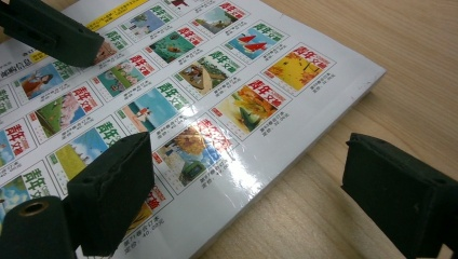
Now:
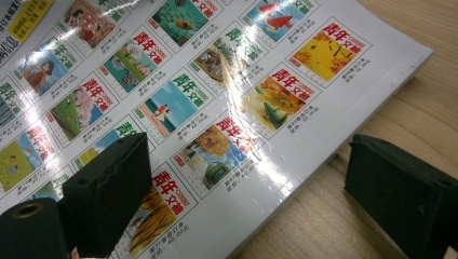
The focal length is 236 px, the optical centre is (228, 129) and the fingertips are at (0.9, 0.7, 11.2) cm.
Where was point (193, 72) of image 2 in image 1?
[177, 82]
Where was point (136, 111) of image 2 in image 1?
[119, 112]
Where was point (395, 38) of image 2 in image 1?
[356, 57]
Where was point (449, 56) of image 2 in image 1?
[399, 76]
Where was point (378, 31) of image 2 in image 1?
[342, 50]
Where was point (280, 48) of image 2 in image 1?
[256, 63]
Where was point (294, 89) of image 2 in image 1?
[267, 96]
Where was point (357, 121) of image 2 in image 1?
[321, 127]
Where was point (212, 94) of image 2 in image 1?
[192, 99]
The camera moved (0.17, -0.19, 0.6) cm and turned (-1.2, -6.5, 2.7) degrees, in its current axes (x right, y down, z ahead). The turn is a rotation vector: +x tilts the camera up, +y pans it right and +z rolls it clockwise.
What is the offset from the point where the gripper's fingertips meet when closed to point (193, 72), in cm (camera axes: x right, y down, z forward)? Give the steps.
Same point in image 1: (177, 82)
Lens distortion: small
Corrected for the turn = (177, 82) rotated by (1.2, 6.5, -2.7) degrees = (202, 80)
Shift in x = 202 - 193 = 9 px, too small to triangulate
Depth by eye ≈ 12.3 cm
Right of the camera = (x - centre x) · depth / focal length = (193 - 228) · 12.3 / 236 = -1.8 cm
Down from the camera = (y - centre y) · depth / focal length = (72 - 129) · 12.3 / 236 = -3.0 cm
Offset = (right, down, depth) - fingertips = (-1.8, -3.0, 12.3) - (0.9, 0.7, 11.2) = (-2.7, -3.7, 1.1) cm
Between the fingers? no
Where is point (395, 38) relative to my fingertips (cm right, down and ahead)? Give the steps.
Same point in image 1: (356, 57)
Lens distortion: small
Corrected for the turn = (356, 57) rotated by (1.2, 6.5, -2.7) degrees = (390, 39)
Shift in x = 390 - 395 = -5 px, too small to triangulate
Depth by eye ≈ 11.1 cm
Right of the camera ≈ 8.0 cm
Down from the camera ≈ -4.4 cm
Offset = (right, down, depth) - fingertips = (8.0, -4.4, 11.1) - (0.9, 0.7, 11.2) = (7.1, -5.1, -0.1) cm
Between the fingers? no
